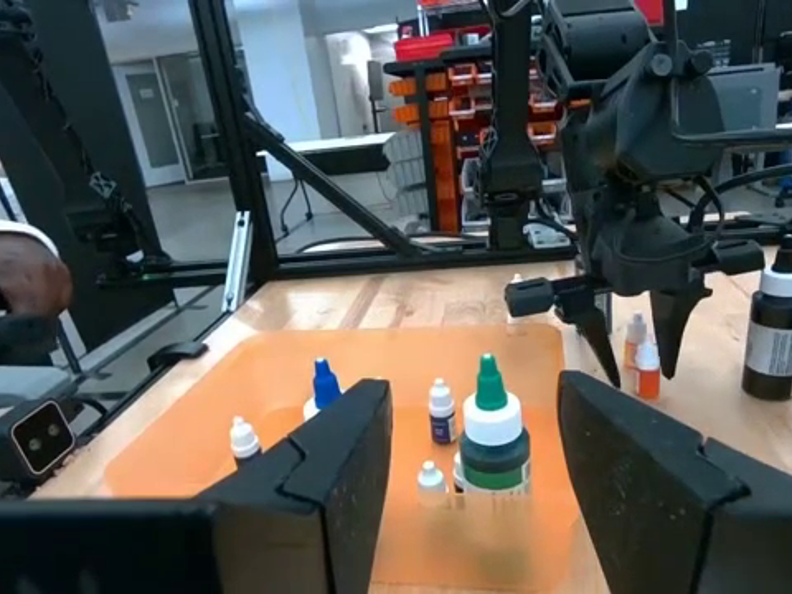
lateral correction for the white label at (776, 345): right
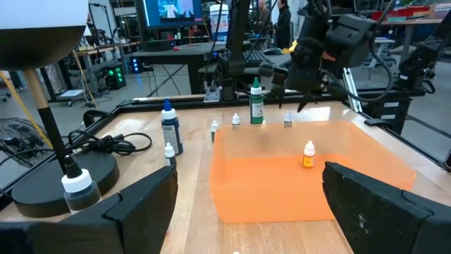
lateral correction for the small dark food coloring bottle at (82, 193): left
